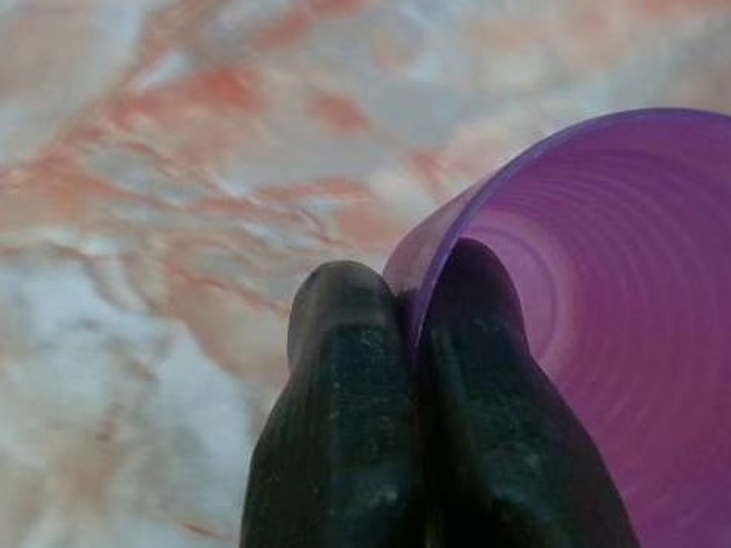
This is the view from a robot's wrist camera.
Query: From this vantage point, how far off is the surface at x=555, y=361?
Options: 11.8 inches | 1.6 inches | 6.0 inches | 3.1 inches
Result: 6.0 inches
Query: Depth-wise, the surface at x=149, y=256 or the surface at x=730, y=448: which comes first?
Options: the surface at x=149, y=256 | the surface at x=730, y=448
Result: the surface at x=730, y=448
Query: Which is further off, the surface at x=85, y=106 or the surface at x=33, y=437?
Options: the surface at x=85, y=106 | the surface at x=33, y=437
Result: the surface at x=85, y=106
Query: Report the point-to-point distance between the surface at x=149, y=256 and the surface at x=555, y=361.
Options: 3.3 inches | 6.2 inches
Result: 6.2 inches
